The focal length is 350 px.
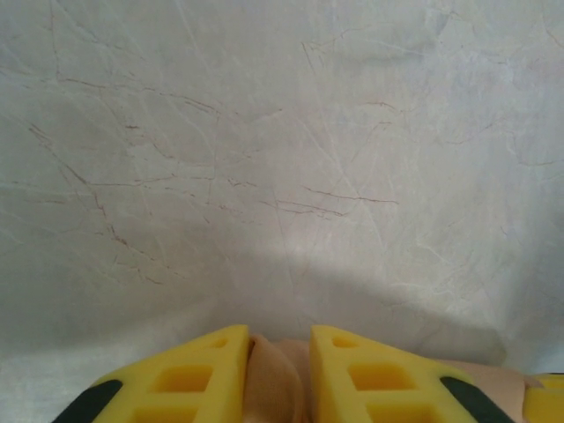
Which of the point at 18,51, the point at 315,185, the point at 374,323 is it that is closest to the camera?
the point at 18,51

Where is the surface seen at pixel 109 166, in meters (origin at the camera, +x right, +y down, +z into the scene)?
(-0.042, -0.012, 0.086)

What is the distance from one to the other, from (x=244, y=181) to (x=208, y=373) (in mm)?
55

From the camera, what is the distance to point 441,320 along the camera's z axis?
0.565 ft

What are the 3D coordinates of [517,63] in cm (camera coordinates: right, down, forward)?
(12.0, -7.5, 17.1)

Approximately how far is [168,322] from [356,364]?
5.7 cm

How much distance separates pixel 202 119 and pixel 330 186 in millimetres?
51

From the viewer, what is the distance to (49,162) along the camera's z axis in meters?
0.080

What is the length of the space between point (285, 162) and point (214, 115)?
0.027 metres

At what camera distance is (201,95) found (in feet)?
0.312

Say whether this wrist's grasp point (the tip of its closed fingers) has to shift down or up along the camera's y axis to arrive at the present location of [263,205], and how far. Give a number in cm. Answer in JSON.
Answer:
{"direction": "up", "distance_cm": 3.7}

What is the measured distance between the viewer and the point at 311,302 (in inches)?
5.01

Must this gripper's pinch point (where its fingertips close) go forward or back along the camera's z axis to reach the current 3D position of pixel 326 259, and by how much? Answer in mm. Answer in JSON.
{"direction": "forward", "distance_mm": 35}

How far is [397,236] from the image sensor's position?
0.146 meters

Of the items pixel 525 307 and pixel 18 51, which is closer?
pixel 18 51

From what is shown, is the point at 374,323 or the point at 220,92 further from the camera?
the point at 374,323

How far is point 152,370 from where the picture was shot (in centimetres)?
6.7

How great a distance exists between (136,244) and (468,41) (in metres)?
0.157

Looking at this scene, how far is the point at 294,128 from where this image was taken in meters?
0.112

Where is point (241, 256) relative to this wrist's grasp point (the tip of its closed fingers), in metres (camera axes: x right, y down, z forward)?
(-0.012, -0.021, 0.017)

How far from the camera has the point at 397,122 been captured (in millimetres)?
135

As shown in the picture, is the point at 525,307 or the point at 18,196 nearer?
the point at 18,196

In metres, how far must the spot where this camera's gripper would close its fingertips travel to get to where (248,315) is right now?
0.024

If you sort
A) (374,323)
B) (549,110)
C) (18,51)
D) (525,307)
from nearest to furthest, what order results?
(18,51)
(374,323)
(549,110)
(525,307)

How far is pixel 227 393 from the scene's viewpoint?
0.061 meters

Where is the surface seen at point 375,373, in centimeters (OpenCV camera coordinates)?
(2.1, 3.3, 7.2)

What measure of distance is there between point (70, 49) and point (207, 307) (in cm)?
7.7
